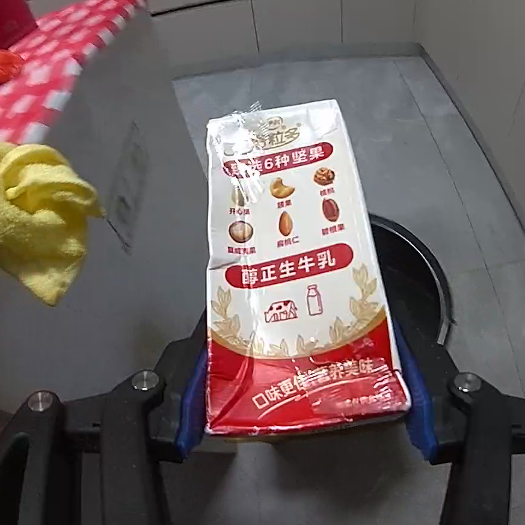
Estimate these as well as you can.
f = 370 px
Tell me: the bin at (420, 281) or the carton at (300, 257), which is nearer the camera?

the carton

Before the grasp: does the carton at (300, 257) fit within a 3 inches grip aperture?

yep

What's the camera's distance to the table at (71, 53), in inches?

14.5 inches

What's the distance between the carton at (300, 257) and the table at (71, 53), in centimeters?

45.0 centimeters

